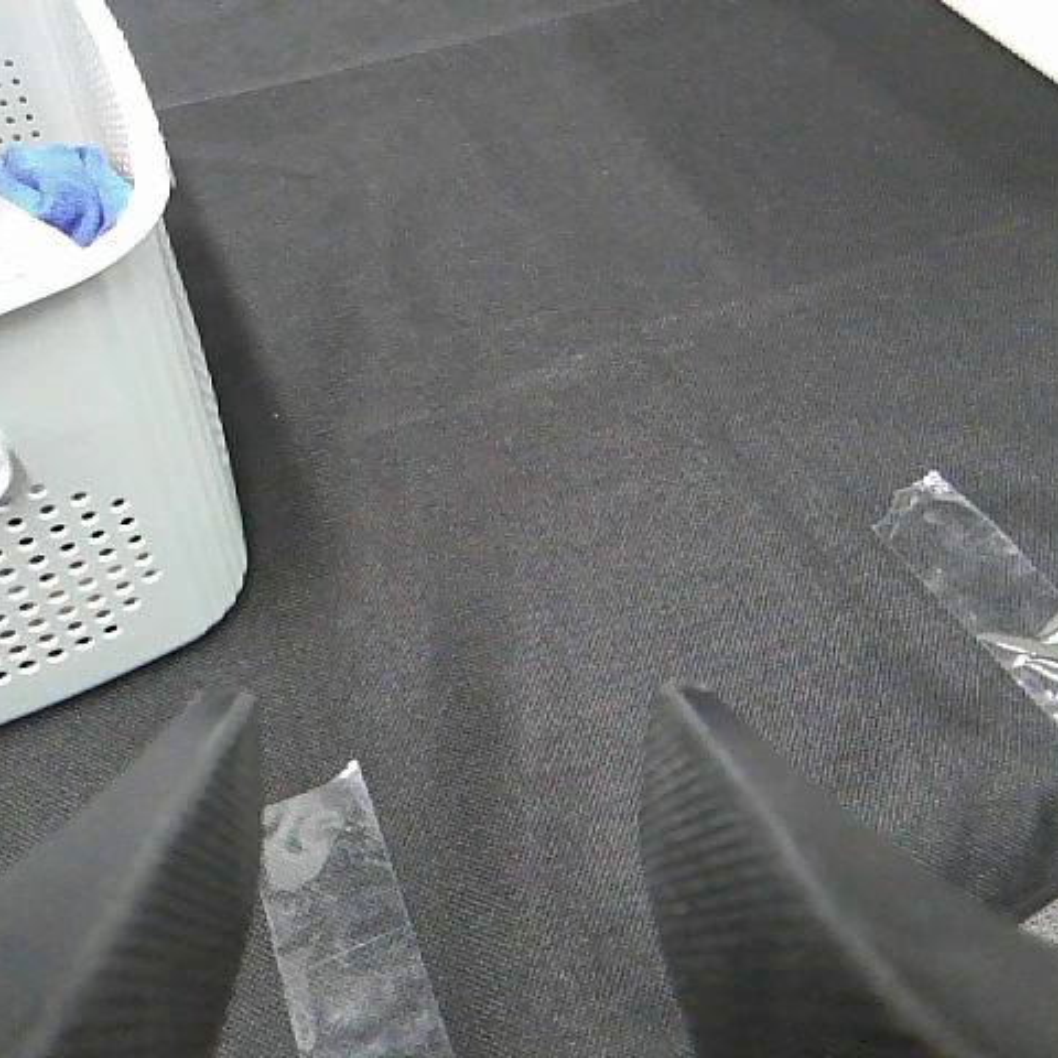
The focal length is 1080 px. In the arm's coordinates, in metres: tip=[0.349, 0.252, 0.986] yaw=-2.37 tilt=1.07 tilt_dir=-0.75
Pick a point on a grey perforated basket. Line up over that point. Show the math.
Grey perforated basket: at (34, 571)
Where the gripper would land: below the picture
Offset right in the picture ≈ -0.148 m
Offset up in the picture ≈ 0.159 m
Picture right, in the arm's axes = (cos(yaw), sin(yaw)) = (cos(-2.37), sin(-2.37)) = (-0.717, -0.697)
Picture up, in the arm's axes = (-sin(yaw), cos(yaw)) = (0.697, -0.717)
Move = offset right * picture right + offset up * picture up = -0.148 * (-0.717, -0.697) + 0.159 * (0.697, -0.717) = (0.217, -0.011) m
New position = tip + move = (0.349, 0.252) + (0.217, -0.011) = (0.566, 0.241) m
Length of the move = sqrt(0.217^2 + (-0.011)^2) = 0.217 m
Lined up before moving (within 0.02 m)? 0.217 >= 0.02, so no
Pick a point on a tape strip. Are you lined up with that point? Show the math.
Tape strip: at (336, 904)
Where the gripper would land: below the picture
Offset right in the picture ≈ -0.051 m
Offset up in the picture ≈ 0.076 m
Picture right, in the arm's axes = (cos(yaw), sin(yaw)) = (cos(-2.37), sin(-2.37)) = (-0.717, -0.697)
Picture up, in the arm's axes = (-sin(yaw), cos(yaw)) = (0.697, -0.717)
Move = offset right * picture right + offset up * picture up = -0.051 * (-0.717, -0.697) + 0.076 * (0.697, -0.717) = (0.090, -0.019) m
New position = tip + move = (0.349, 0.252) + (0.090, -0.019) = (0.439, 0.233) m
Length of the move = sqrt(0.090^2 + (-0.019)^2) = 0.092 m
Lined up (within 0.02 m)? 0.092 >= 0.02, so no
